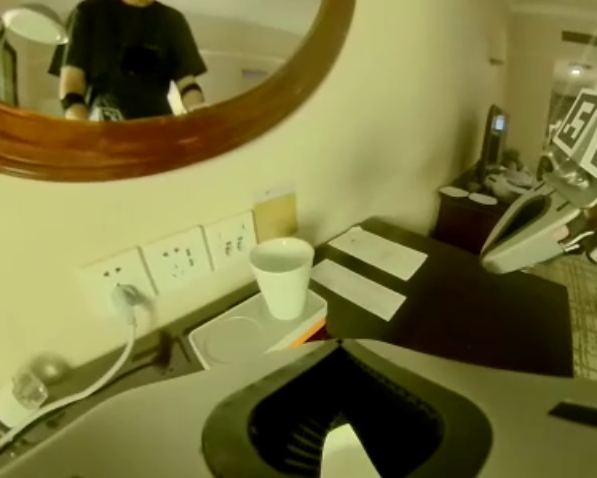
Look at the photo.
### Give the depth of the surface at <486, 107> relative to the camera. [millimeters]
1417

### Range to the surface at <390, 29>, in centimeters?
48.0

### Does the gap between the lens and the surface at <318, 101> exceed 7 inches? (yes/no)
yes

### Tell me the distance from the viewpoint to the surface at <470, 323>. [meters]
0.332

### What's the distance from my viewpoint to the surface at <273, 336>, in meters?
0.315

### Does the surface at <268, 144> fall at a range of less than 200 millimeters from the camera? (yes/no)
no

